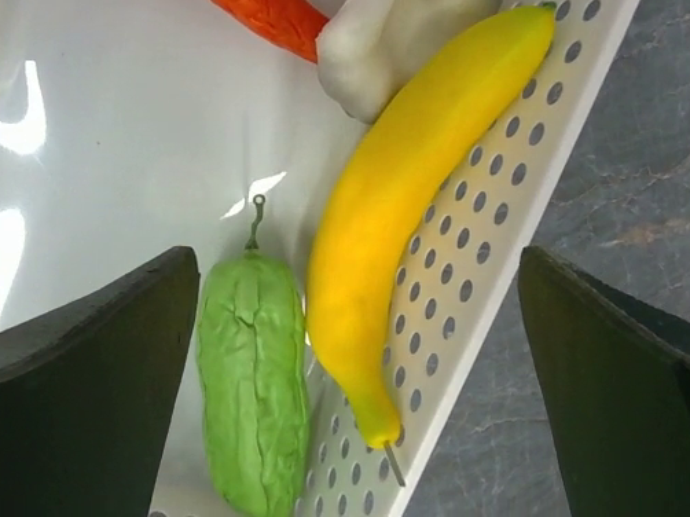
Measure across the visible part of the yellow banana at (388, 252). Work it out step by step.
Real size ≈ 14.6 cm
Edge pixels: (338, 384), (477, 22)
Size in the image = sqrt((477 - 338)^2 + (384 - 22)^2) = 388 px
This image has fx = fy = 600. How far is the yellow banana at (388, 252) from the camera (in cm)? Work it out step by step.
Depth = focal length * real size / size in the image = 600 * 14.6 / 388 = 22.6 cm
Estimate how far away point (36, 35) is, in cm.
21.3
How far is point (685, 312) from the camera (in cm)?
33.6
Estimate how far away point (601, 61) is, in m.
0.19
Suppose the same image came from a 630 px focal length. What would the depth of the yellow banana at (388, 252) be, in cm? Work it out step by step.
Depth = focal length * real size / size in the image = 630 * 14.6 / 388 = 23.7 cm
